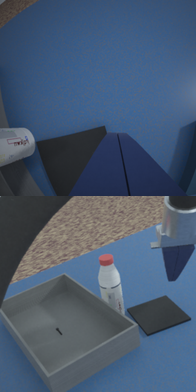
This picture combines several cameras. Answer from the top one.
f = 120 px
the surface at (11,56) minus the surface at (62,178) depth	5.9 centimetres
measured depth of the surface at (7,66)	19.2 centimetres
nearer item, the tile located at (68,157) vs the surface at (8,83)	The tile located at (68,157)
